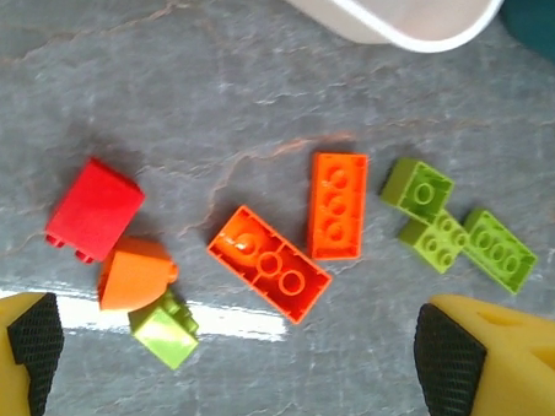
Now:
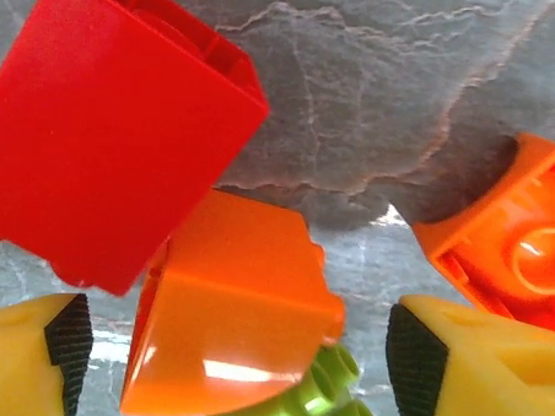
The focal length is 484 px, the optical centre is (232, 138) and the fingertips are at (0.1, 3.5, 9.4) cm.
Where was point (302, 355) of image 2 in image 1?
[162, 284]
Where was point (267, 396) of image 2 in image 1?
[151, 301]
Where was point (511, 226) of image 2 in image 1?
[232, 235]
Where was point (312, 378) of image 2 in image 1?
[171, 299]
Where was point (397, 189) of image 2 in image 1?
[198, 231]
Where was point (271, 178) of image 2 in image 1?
[149, 230]
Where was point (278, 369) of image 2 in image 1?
[154, 289]
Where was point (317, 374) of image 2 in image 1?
[173, 298]
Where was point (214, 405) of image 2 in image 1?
[133, 305]
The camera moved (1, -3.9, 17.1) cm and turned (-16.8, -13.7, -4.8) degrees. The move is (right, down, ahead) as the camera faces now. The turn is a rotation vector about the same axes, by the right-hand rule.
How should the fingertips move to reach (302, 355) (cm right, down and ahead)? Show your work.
Match in image 1: (162, 284)
Lens distortion: small
With the camera's turn undone = (162, 284) rotated by (16.8, 13.7, 4.8) degrees = (274, 136)
Disparity in y = 136 - 355 = -219 px
Pixels from centre = 136 - 138 = -2 px
Depth = (focal length × move down - pixels from centre × move ahead) / disparity = (484 × (-3.9) - (-2) × 17.1) / (-219) = (-1887.6 - (-34.2)) / (-219) = -1853.4 / (-219) = 8.5 cm
Right of the camera = (x - centre x) × depth / focal length = (302 - 232) × 8.5 / 484 = 1.2 cm
Down from the camera = (y - centre y) × depth / focal length = (355 - 138) × 8.5 / 484 = 3.8 cm
From the fingertips = (right, down, depth) - fingertips = (1.2, 3.8, 8.5) - (0.1, 3.5, 9.4) = (1.1, 0.3, -0.9) cm
Between the fingers? yes
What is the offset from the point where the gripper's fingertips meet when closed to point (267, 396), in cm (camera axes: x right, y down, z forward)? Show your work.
Match in image 1: (151, 301)
Lens distortion: small
With the camera's turn undone = (151, 301) rotated by (16.8, 13.7, 4.8) degrees = (263, 150)
Disparity in y = 150 - 396 = -246 px
Pixels from centre = 150 - 138 = 12 px
Depth = (focal length × move down - pixels from centre × move ahead) / disparity = (484 × (-3.9) - 12 × 17.1) / (-246) = (-1887.6 - 205.2) / (-246) = -2092.8 / (-246) = 8.5 cm
Right of the camera = (x - centre x) × depth / focal length = (267 - 232) × 8.5 / 484 = 0.6 cm
Down from the camera = (y - centre y) × depth / focal length = (396 - 138) × 8.5 / 484 = 4.5 cm
From the fingertips = (right, down, depth) - fingertips = (0.6, 4.5, 8.5) - (0.1, 3.5, 9.4) = (0.5, 1.0, -0.9) cm
Between the fingers? yes
